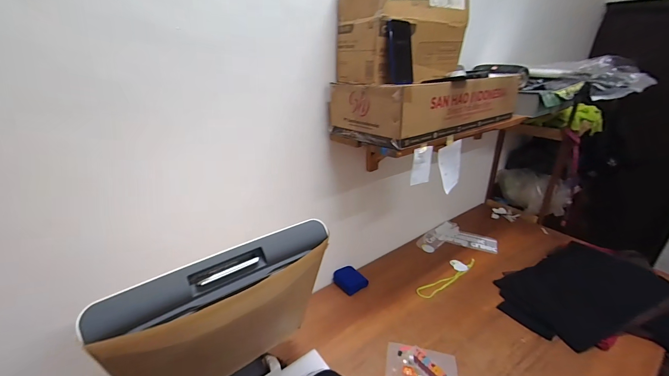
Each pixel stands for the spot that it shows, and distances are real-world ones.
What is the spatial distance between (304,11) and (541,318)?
127.0 centimetres

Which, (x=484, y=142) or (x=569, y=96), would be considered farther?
(x=484, y=142)

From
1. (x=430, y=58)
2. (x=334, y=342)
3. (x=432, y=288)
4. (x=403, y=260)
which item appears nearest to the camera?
(x=430, y=58)

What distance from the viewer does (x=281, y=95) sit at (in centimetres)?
80.3

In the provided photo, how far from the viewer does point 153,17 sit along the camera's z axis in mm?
647

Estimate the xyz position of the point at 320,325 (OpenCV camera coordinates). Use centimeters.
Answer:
(-5.0, 48.9, 102.6)

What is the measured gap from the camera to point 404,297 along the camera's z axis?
1.142 m

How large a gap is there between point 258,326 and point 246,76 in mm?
612

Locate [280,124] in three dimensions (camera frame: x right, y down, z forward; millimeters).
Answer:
(-156, -185, 838)

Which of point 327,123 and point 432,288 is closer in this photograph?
point 327,123

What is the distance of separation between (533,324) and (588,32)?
7.104 feet

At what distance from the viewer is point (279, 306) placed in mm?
646

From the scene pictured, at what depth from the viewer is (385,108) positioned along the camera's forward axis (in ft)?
2.378

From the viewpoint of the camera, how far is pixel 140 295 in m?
0.437

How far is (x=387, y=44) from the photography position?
2.436 ft

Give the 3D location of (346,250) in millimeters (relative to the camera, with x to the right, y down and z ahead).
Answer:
(51, 273, 1265)

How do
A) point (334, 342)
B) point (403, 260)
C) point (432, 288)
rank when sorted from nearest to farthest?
point (334, 342), point (432, 288), point (403, 260)

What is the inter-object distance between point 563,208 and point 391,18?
4.686ft

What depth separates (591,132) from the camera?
1.653 meters

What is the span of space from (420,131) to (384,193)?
601 mm

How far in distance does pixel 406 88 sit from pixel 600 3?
7.618 feet

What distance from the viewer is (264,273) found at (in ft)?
1.778

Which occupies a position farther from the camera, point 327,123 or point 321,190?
point 321,190
